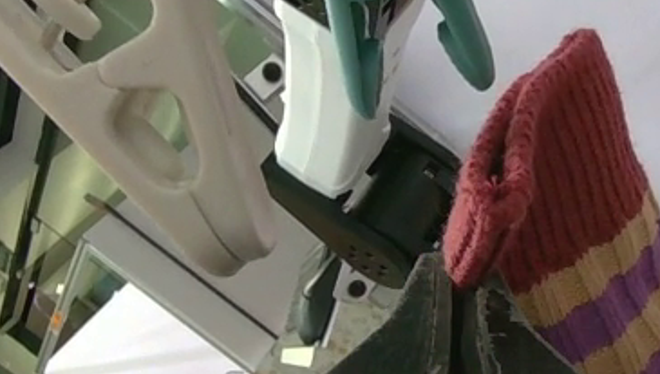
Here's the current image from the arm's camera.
From the lens, point (386, 156) is about 530 mm away.
Between point (631, 318) and point (541, 286), the distance is 27 mm.
Point (315, 203) sits 513 mm from the camera.
Looking through the camera, point (541, 286) is about 142 mm away.
